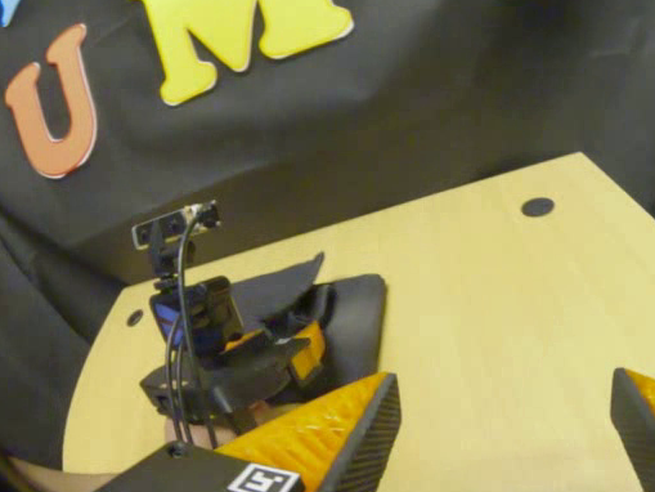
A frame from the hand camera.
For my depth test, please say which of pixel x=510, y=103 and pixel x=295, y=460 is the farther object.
pixel x=510, y=103

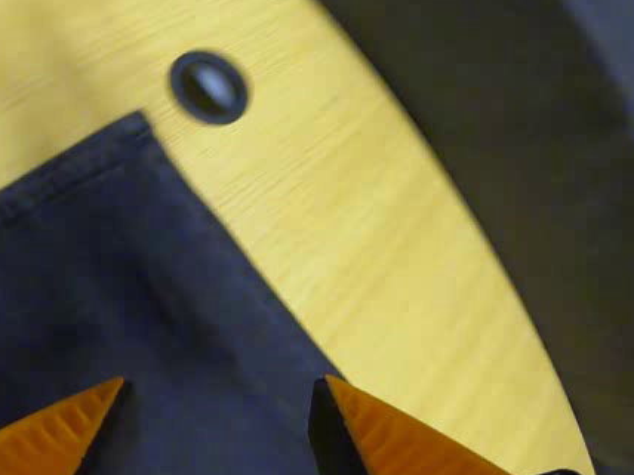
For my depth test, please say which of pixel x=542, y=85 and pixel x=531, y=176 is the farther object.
pixel x=531, y=176

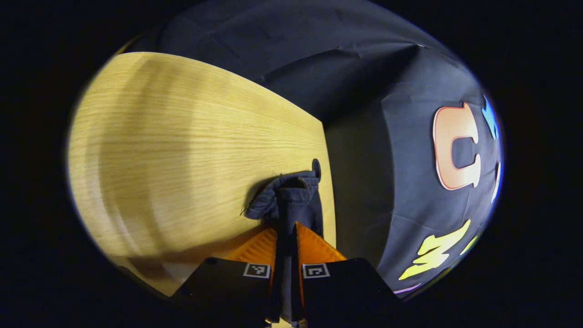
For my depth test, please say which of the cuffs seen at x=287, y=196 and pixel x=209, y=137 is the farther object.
cuffs seen at x=287, y=196

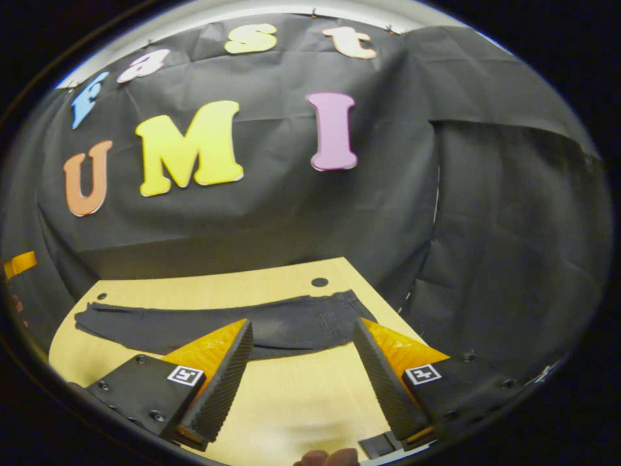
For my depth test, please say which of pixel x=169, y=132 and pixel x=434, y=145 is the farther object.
pixel x=434, y=145

